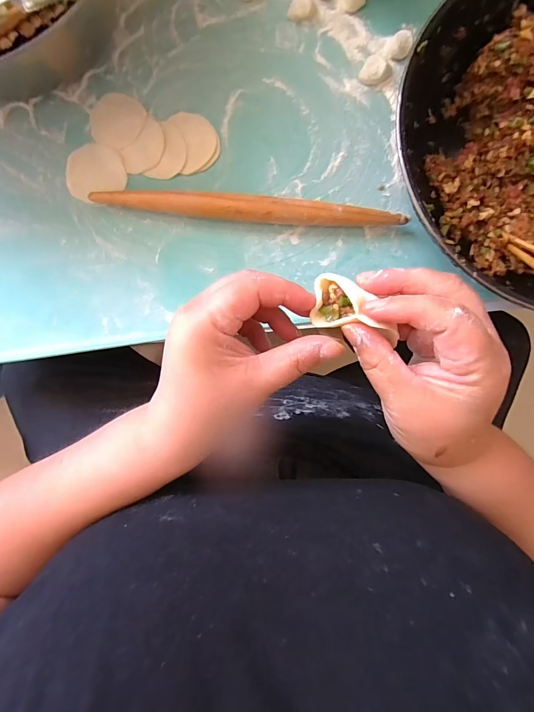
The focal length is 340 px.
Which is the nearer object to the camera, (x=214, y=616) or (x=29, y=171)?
(x=214, y=616)

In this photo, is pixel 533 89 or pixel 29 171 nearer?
pixel 533 89

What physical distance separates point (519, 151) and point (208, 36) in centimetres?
35.0

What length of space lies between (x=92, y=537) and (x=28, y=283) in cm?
30.2

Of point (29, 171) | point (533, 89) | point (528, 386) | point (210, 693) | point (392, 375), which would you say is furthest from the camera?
point (528, 386)

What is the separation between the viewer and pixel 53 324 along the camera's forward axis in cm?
36.5

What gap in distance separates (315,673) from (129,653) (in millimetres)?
74

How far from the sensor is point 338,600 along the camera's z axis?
0.152 metres

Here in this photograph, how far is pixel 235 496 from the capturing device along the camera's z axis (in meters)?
0.194

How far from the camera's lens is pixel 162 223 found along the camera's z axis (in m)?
0.367

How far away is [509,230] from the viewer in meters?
0.350

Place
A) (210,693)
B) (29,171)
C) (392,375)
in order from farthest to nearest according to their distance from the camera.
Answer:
(29,171) > (392,375) > (210,693)

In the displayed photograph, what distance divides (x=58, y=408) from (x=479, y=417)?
1.557 feet

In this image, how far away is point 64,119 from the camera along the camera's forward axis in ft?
1.206

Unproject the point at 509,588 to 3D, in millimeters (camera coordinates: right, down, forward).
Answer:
(115, 110, 161)

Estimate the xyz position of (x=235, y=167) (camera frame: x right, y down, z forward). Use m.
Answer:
(-0.034, -0.205, 0.371)

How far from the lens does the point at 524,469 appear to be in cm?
21.6

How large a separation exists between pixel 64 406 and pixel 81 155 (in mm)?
303

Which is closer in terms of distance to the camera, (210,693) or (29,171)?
(210,693)

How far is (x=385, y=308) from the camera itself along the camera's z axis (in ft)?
0.557

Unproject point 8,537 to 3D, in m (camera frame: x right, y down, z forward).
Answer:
(-0.150, 0.105, 0.198)

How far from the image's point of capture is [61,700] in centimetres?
12.5

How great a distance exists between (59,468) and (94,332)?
0.638ft
